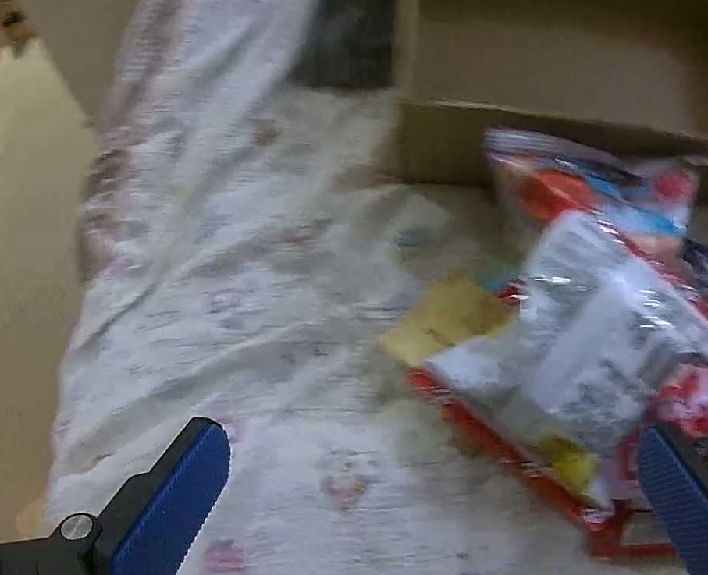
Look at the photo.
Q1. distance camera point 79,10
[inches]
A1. 25.2 in

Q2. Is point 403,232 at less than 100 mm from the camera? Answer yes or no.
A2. No

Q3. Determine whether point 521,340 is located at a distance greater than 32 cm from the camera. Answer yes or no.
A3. No

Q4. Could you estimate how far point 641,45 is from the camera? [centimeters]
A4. 29.3 cm

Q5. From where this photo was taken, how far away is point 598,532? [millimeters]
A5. 171 mm

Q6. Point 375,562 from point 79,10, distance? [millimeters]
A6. 902 mm

